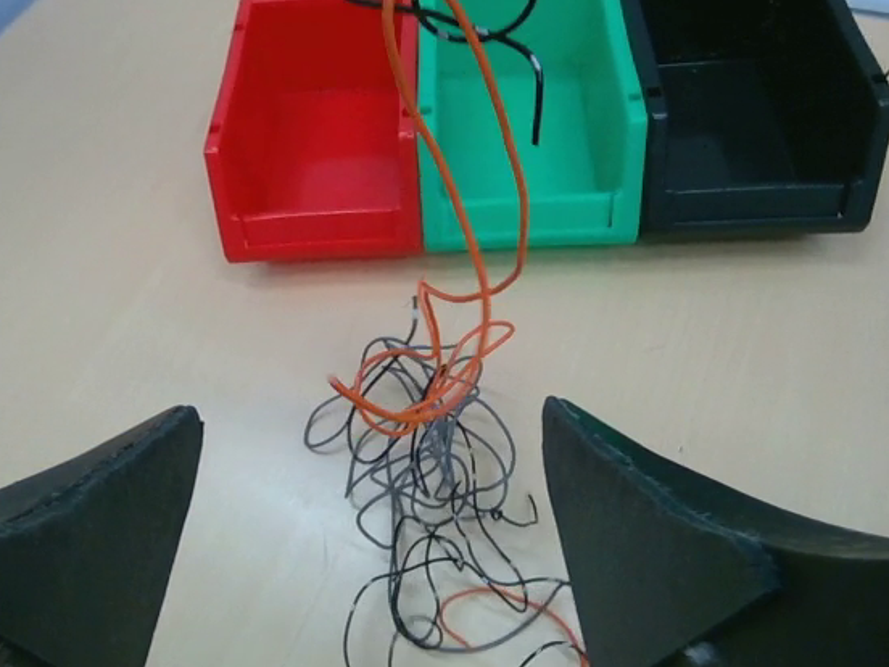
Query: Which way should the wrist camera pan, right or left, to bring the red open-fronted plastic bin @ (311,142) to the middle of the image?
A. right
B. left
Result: B
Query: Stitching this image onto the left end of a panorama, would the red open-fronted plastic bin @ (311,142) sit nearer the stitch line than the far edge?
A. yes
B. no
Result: B
